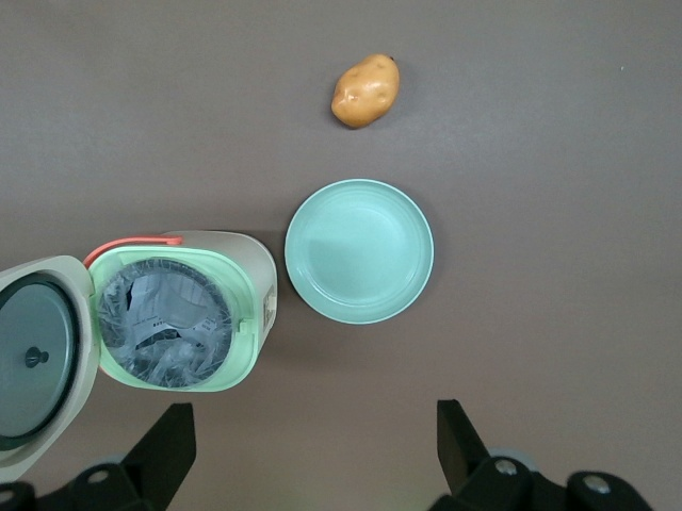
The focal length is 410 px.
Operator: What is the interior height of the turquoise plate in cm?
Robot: 1.6
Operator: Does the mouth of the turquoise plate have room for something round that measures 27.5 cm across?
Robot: no
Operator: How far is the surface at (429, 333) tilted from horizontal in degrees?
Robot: 0
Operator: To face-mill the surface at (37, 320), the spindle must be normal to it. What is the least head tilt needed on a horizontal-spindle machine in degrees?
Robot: 3
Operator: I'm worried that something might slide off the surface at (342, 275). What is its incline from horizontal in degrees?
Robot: 3
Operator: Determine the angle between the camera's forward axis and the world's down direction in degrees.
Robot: 12
